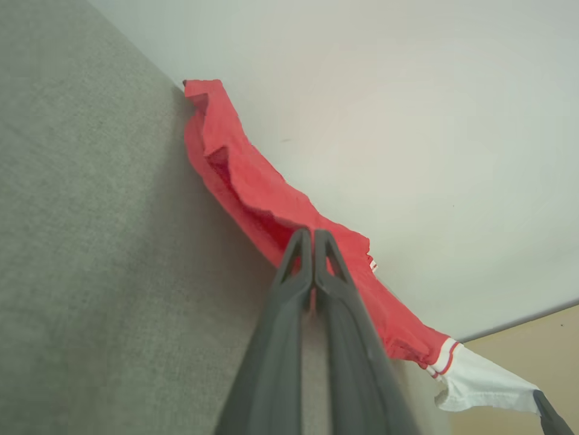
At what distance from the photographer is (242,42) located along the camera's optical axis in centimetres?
42.5

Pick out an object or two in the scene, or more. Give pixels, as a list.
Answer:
- thin grey strip (578, 301)

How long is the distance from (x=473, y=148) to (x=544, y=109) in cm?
14.1

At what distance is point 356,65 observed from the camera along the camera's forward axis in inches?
17.97

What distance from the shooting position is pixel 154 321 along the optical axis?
14.7 cm

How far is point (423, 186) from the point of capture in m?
0.628

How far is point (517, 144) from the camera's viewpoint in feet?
1.892

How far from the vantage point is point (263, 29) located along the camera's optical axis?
1.369ft

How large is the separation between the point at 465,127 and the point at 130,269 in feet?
1.990

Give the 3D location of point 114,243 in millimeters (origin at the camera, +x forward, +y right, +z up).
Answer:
(150, -88, -13)

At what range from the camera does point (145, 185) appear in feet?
0.616

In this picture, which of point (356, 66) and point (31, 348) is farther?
point (356, 66)

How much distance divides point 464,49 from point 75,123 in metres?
0.536

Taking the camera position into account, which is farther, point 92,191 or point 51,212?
point 92,191

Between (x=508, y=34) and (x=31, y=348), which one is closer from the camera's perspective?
(x=31, y=348)

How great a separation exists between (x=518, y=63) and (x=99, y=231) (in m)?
0.643

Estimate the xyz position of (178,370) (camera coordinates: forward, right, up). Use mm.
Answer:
(145, -56, -77)

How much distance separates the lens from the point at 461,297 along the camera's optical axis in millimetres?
924
